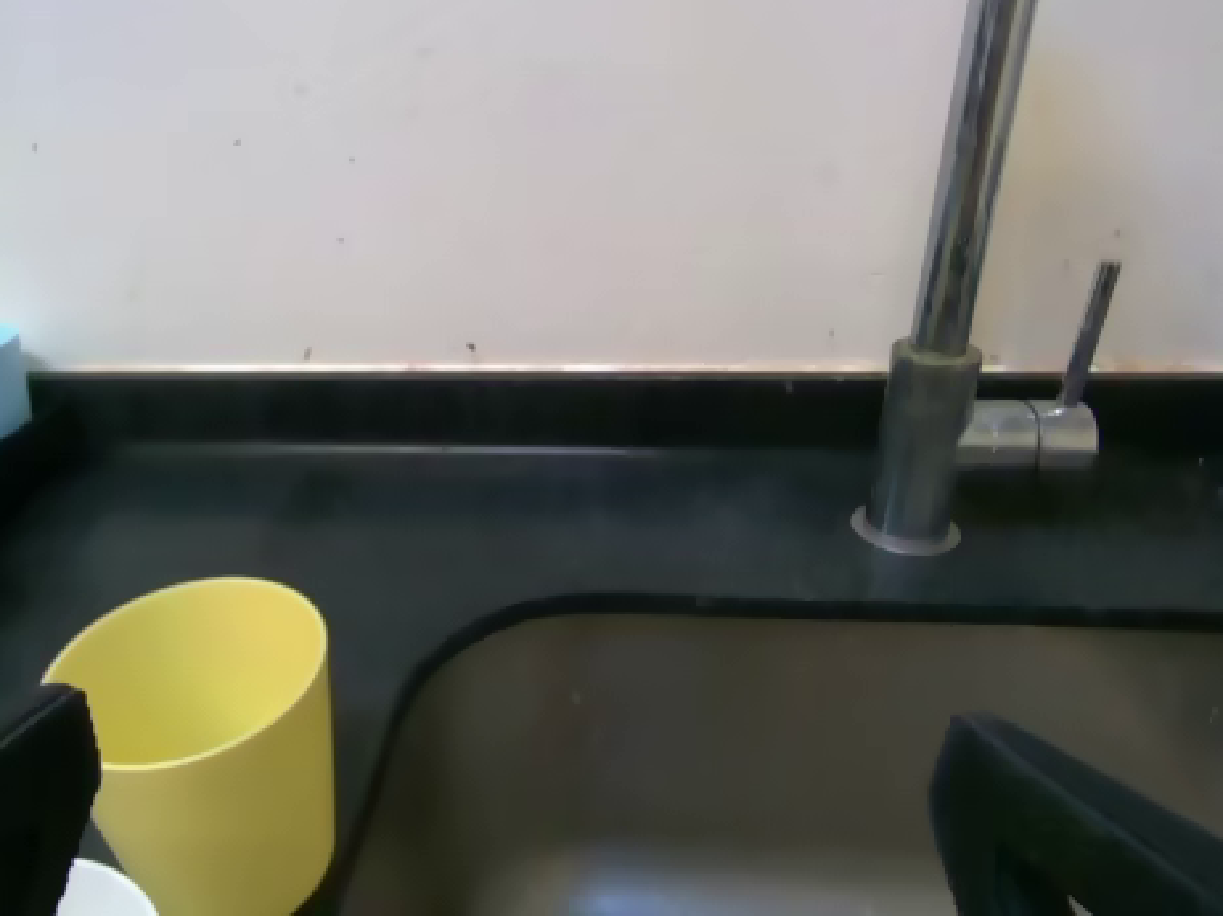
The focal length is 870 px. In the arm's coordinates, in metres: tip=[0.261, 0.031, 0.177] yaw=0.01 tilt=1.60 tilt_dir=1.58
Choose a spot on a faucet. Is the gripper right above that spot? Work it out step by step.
Faucet: at (964, 255)
Spot straight below the gripper: below the image
Gap right in the image ≈ 0.172 m
Gap up in the image ≈ 0.275 m
Image right, in the arm's axes = (cos(yaw), sin(yaw)) = (cos(0.01), sin(0.01)) = (1.000, 0.010)
Image up, in the arm's axes = (-sin(yaw), cos(yaw)) = (-0.010, 1.000)
Move = gap right * image right + gap up * image up = 0.172 * (1.000, 0.010) + 0.275 * (-0.010, 1.000) = (0.169, 0.277) m
New position = tip + move = (0.261, 0.031) + (0.169, 0.277) = (0.430, 0.308) m
Length of the move = sqrt(0.169^2 + 0.277^2) = 0.324 m
Lined up (within 0.02 m)? 0.324 >= 0.02, so no
